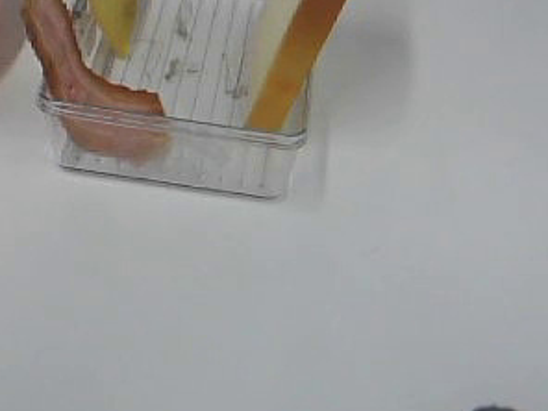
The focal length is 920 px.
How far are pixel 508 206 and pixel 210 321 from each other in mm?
174

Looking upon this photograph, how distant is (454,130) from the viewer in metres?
0.530

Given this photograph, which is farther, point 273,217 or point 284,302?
point 273,217

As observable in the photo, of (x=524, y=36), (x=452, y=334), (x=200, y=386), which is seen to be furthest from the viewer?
(x=524, y=36)

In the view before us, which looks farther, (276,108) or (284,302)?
(276,108)

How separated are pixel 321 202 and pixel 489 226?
3.37 inches

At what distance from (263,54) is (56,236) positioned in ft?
0.488

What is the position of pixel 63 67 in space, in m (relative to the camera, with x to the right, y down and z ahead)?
(-0.102, -0.067, 0.446)

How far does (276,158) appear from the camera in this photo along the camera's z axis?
0.454 meters

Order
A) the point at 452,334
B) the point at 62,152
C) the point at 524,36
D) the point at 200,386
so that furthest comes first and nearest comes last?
the point at 524,36
the point at 62,152
the point at 452,334
the point at 200,386

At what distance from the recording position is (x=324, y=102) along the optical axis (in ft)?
1.748

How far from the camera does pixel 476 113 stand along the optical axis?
1.776 feet

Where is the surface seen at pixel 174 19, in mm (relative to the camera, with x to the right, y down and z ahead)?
(-61, -114, 569)

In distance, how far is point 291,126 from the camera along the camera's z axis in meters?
0.483

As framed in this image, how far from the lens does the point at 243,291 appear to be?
0.435m

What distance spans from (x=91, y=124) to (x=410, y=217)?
168mm

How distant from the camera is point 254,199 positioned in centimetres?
47.6

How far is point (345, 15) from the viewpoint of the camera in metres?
0.590

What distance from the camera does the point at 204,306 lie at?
16.79 inches

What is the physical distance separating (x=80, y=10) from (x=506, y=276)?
0.855 ft

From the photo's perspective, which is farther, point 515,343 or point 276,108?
point 276,108

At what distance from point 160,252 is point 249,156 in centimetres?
6.4

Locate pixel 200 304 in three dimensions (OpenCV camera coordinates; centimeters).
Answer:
(-3.4, 4.6, 42.6)
